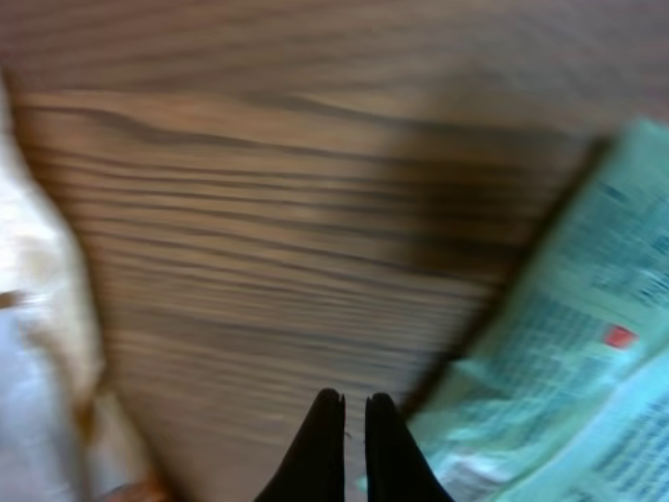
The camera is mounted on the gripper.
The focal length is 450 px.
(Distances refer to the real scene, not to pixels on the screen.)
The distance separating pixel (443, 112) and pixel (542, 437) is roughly 0.09 m.
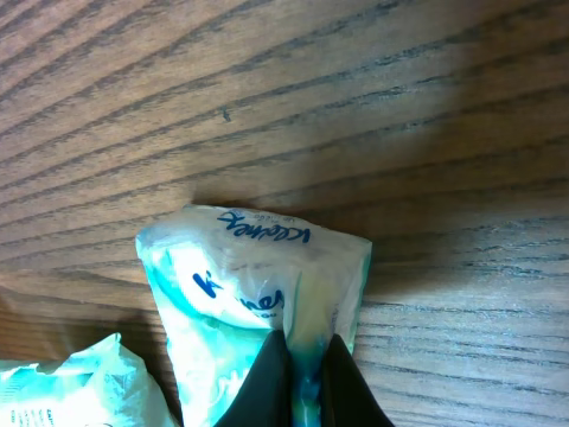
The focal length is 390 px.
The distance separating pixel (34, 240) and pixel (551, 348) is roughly 0.17 m.
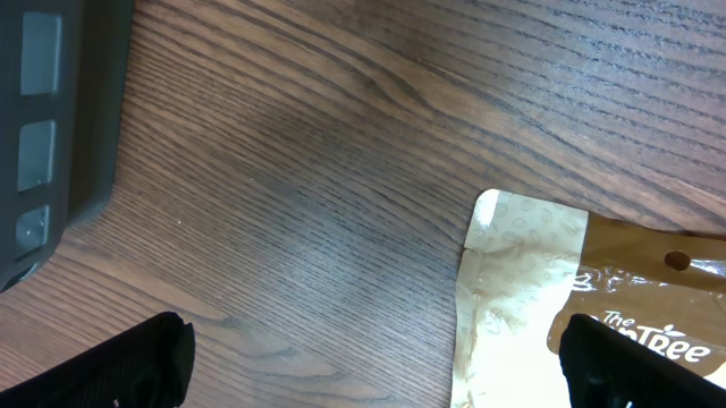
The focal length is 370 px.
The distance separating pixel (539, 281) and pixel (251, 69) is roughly 0.16 m.
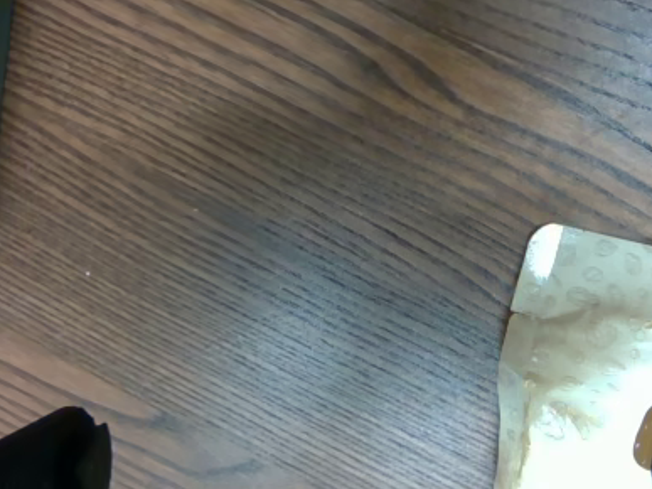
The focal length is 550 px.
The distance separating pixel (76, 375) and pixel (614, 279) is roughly 0.20 m.
